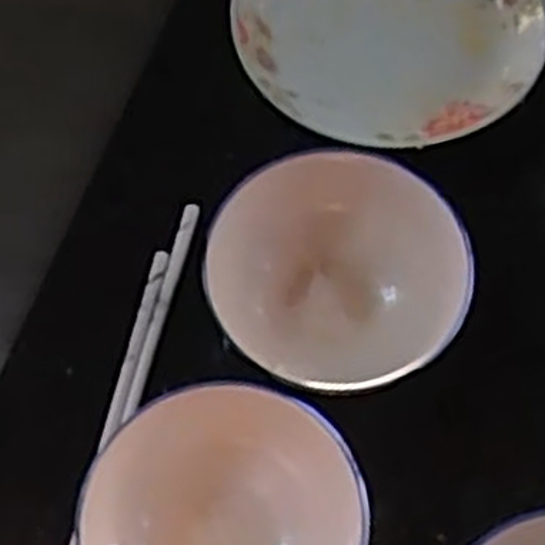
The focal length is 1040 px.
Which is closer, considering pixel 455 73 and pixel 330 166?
pixel 330 166

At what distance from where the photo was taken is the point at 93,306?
553 millimetres

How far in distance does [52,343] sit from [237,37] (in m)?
0.193

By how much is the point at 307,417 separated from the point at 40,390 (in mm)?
148

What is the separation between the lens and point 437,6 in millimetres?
622

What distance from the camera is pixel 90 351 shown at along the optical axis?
0.544m

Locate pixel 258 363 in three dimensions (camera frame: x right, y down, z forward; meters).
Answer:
(-0.006, 0.041, 0.478)

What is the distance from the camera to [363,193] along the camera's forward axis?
0.525 metres

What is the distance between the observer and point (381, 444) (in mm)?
671

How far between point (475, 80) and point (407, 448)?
24.5 centimetres

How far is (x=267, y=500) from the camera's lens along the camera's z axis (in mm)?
484

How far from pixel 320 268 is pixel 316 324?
31 millimetres

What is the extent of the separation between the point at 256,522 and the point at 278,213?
15.5cm

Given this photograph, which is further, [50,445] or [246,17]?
[246,17]

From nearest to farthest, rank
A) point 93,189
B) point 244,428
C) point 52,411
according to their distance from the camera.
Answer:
point 244,428 < point 52,411 < point 93,189

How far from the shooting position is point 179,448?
48.8 cm

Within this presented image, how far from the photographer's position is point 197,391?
481 millimetres

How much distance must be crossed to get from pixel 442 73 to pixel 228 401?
0.240 meters

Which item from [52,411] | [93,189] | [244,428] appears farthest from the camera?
[93,189]

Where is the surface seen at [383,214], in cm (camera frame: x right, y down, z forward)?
(5.6, -2.9, 52.8)

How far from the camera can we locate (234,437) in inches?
19.14

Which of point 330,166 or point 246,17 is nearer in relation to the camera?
point 330,166

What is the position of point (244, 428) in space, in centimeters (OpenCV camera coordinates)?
(-1.3, 7.2, 48.4)
